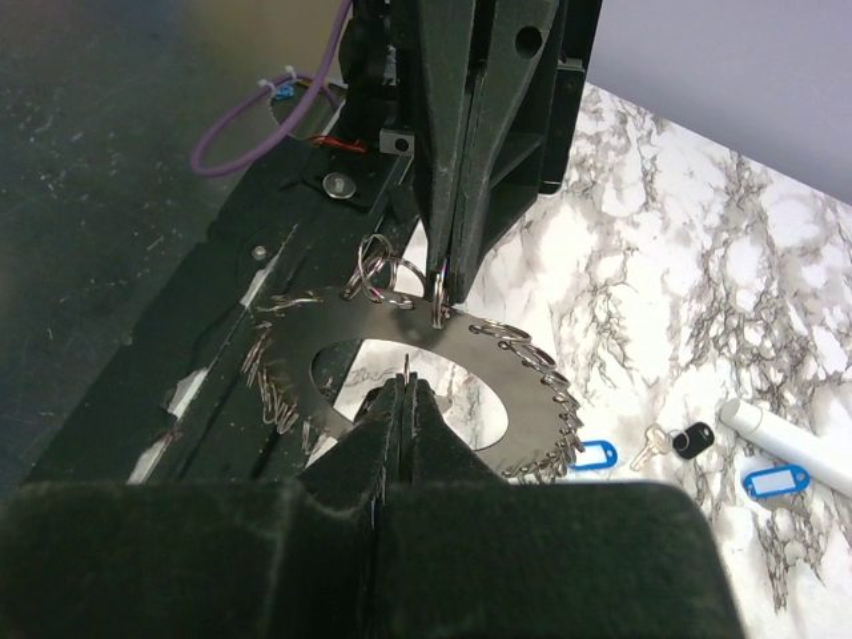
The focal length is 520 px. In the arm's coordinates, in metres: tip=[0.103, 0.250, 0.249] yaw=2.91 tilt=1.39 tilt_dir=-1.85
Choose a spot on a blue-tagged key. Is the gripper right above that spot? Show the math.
Blue-tagged key: at (782, 479)
Going straight down, the gripper lands at: (324, 519)
Gap right in the picture ≈ 0.372 m
Gap up in the picture ≈ 0.039 m
Picture right, in the arm's axes = (cos(yaw), sin(yaw)) = (cos(2.91), sin(2.91)) = (-0.973, 0.230)
Picture up, in the arm's axes = (-sin(yaw), cos(yaw)) = (-0.230, -0.973)
Move = gap right * picture right + gap up * picture up = 0.372 * (-0.973, 0.230) + 0.039 * (-0.230, -0.973) = (-0.371, 0.048) m
Goal = tip + move = (0.103, 0.250) + (-0.371, 0.048) = (-0.268, 0.298) m
Length of the move = sqrt((-0.371)^2 + 0.048^2) = 0.374 m
Lined up (within 0.02 m)? 0.374 >= 0.02, so no
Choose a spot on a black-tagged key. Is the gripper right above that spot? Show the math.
Black-tagged key: at (690, 442)
Going straight down, the gripper lands at: (324, 519)
Gap right in the picture ≈ 0.303 m
Gap up in the picture ≈ 0.071 m
Picture right, in the arm's axes = (cos(yaw), sin(yaw)) = (cos(2.91), sin(2.91)) = (-0.973, 0.230)
Picture up, in the arm's axes = (-sin(yaw), cos(yaw)) = (-0.230, -0.973)
Move = gap right * picture right + gap up * picture up = 0.303 * (-0.973, 0.230) + 0.071 * (-0.230, -0.973) = (-0.311, 0.001) m
Goal = tip + move = (0.103, 0.250) + (-0.311, 0.001) = (-0.208, 0.251) m
Length of the move = sqrt((-0.311)^2 + 0.001^2) = 0.311 m
Lined up (within 0.02 m)? 0.311 >= 0.02, so no
